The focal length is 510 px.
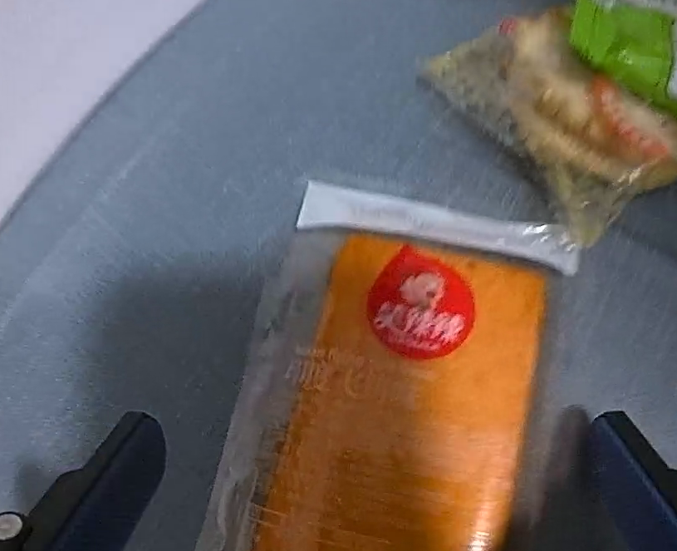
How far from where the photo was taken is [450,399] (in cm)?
11.4

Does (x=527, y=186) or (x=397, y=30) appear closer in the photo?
(x=527, y=186)

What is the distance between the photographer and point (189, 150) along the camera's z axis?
17.8 centimetres

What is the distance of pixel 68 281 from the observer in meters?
0.164

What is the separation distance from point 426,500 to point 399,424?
1.9 cm

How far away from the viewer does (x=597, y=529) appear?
0.348ft

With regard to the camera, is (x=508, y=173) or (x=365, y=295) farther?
(x=508, y=173)

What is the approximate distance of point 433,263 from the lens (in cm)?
13.0

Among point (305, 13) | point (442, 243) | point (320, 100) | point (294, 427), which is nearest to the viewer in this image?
point (294, 427)

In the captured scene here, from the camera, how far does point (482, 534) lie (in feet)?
0.329

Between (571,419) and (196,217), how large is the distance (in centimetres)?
12.9

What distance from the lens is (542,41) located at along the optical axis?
0.457 ft

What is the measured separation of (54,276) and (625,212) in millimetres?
195

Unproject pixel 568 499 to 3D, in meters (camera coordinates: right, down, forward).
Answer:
(0.057, 0.057, 0.111)

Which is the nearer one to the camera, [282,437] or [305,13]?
[282,437]

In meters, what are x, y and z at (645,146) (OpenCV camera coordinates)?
(0.085, -0.036, 0.122)

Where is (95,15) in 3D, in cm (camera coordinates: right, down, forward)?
(-10.1, -10.5, 17.2)

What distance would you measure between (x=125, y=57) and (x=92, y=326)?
12.0cm

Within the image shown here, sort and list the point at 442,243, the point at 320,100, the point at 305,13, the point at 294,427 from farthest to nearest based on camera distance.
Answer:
the point at 305,13
the point at 320,100
the point at 442,243
the point at 294,427

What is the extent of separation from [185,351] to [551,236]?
112 millimetres

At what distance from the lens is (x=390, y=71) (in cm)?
17.8

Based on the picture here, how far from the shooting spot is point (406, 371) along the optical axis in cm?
11.9
